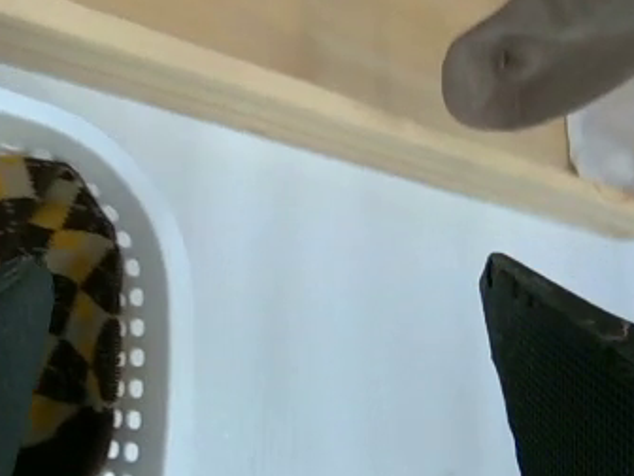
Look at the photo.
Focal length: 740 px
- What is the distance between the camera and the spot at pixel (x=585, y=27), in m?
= 0.306
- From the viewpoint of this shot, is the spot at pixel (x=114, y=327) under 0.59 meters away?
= Yes.
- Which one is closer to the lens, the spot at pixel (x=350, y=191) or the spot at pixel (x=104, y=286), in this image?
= spot at pixel (x=104, y=286)
